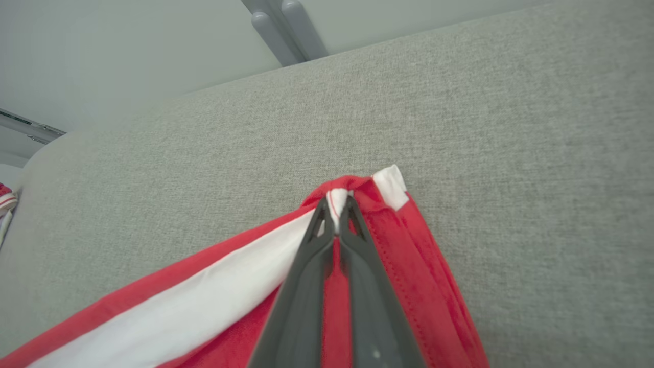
**Question:** how far apart point (466, 32) and point (510, 209)
In inches, please. Tell me briefly.
**Answer:** Just about 4.6 inches.

**Question:** distance from camera to point (400, 270)? In inches, please. Tell me briefly.
**Answer:** Roughly 4.0 inches.

**Question:** the depth at point (182, 111)? In inches, please. Tell me briefly.
**Answer:** Approximately 9.2 inches.

**Question:** Which one is less deep in the scene, point (466, 32) or point (466, 223)? Tell me briefly.
**Answer:** Going with point (466, 223).

**Question:** Give me the range from the camera to point (161, 69). In inches, please. Tell me briefly.
**Answer:** The camera is 24.7 inches from point (161, 69).

